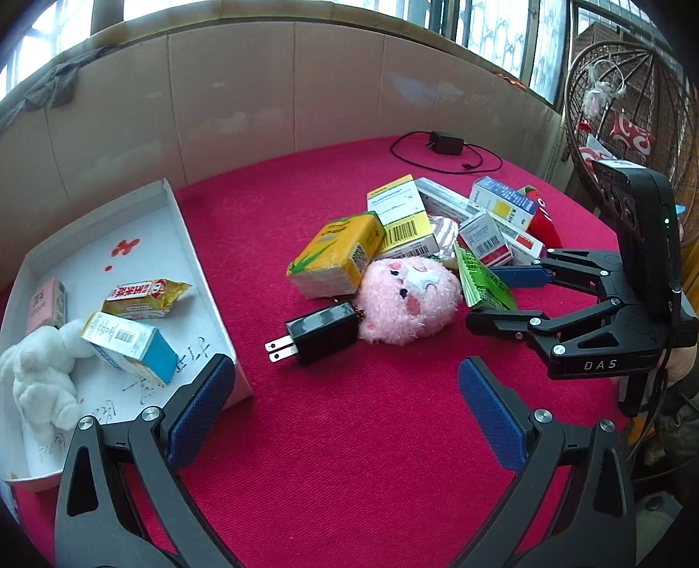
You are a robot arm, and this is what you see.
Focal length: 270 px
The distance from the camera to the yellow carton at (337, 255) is 17.9 cm.
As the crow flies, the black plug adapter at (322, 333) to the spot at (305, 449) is 7.0 cm.
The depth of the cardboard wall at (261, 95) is 33.1 cm.
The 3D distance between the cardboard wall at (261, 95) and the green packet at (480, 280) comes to 40.6 cm.
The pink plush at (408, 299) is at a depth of 16.1 cm.
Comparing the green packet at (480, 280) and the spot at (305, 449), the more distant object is the green packet at (480, 280).
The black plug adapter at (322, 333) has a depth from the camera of 15.7 cm.
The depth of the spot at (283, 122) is 38.6 cm.
